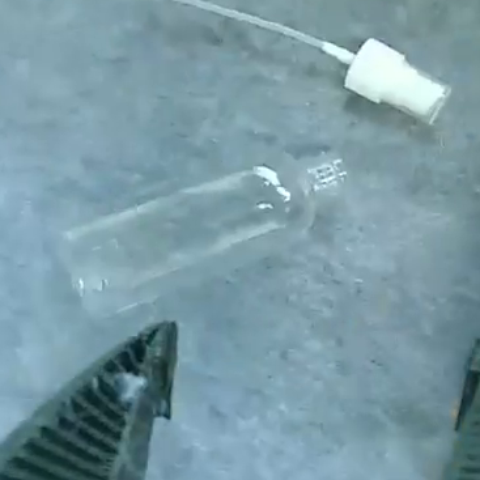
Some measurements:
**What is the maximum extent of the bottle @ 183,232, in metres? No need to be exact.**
0.12 m.

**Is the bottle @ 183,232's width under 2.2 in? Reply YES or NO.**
YES.

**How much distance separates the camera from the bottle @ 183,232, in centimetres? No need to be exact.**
25 cm.

